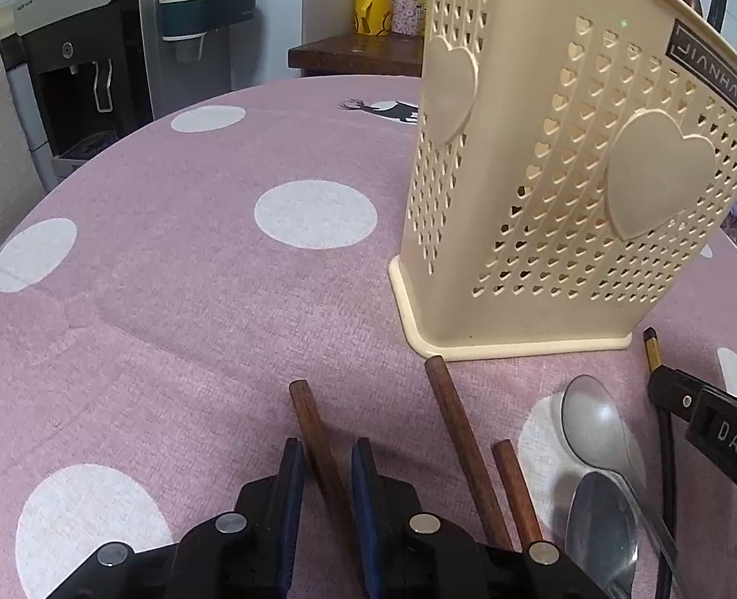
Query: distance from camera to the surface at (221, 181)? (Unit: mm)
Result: 235 millimeters
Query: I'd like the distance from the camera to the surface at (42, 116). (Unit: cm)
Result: 52.5 centimeters
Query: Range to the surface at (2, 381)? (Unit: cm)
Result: 11.9 centimeters
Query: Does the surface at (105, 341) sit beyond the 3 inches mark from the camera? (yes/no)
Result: yes
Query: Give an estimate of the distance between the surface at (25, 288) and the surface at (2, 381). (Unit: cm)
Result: 6.5 centimeters
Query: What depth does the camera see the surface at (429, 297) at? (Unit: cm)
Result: 14.4 centimeters
